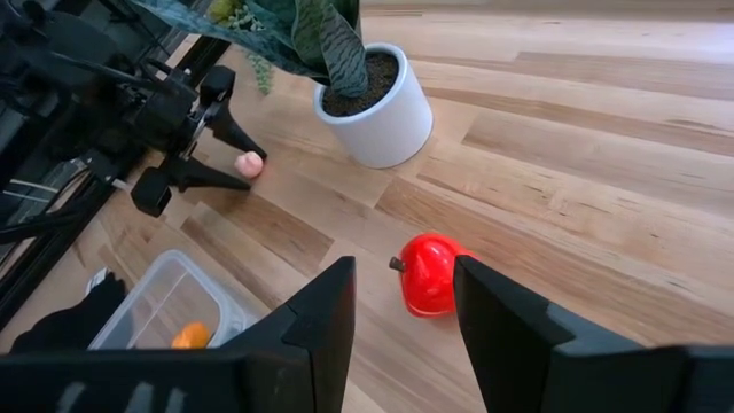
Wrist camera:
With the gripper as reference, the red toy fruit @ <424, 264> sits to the right.
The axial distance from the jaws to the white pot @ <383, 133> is 23.5 cm.
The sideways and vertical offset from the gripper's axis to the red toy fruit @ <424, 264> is 2.4 cm right and 6.7 cm down.
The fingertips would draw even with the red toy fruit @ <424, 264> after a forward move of 12.4 cm.
